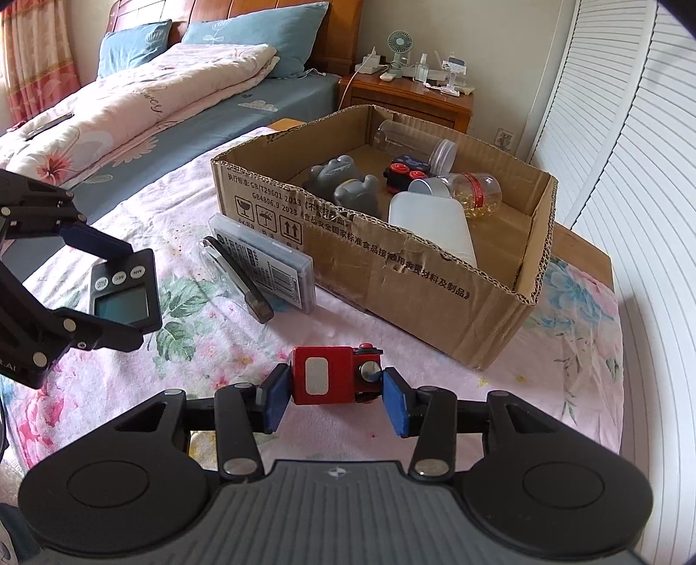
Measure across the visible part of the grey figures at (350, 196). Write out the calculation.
Actual size: about 3.5 cm
Opposite edges: (333, 197), (377, 196)
Size in the image = sqrt((377 - 333)^2 + (197 - 196)^2) = 44 px
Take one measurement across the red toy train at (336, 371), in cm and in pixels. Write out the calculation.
Actual size: about 2.6 cm
Opposite edges: (335, 346), (338, 404)
Size in the image = sqrt((338 - 335)^2 + (404 - 346)^2) = 58 px
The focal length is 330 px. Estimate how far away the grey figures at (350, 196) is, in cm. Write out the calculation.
Depth = focal length * actual size / size in the image = 330 * 3.5 / 44 = 26.2 cm
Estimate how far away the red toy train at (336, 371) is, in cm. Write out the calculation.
Depth = focal length * actual size / size in the image = 330 * 2.6 / 58 = 14.8 cm
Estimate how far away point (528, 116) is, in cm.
107.9
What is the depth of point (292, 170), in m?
0.317
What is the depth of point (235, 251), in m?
0.225
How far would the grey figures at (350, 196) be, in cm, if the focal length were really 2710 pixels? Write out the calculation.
Depth = focal length * actual size / size in the image = 2710 * 3.5 / 44 = 215.6 cm
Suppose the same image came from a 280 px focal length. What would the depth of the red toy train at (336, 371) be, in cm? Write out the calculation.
Depth = focal length * actual size / size in the image = 280 * 2.6 / 58 = 12.6 cm
